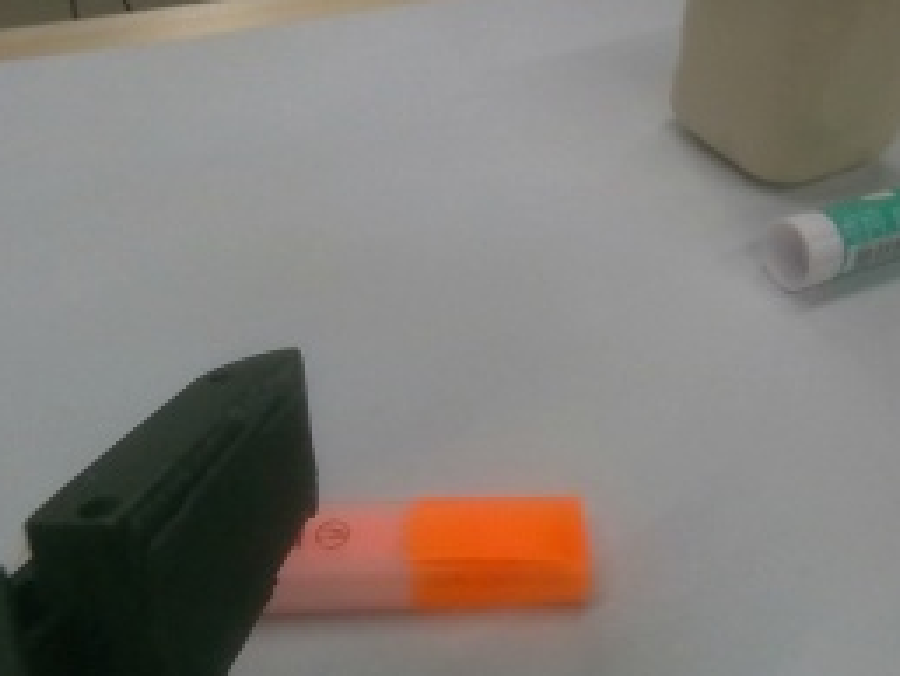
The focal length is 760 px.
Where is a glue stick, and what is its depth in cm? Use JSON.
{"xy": [873, 229], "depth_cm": 26.3}
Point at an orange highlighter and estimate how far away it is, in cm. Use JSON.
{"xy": [435, 555], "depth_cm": 17.1}
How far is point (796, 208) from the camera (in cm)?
30.9
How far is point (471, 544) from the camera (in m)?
0.174
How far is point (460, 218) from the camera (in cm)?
28.6
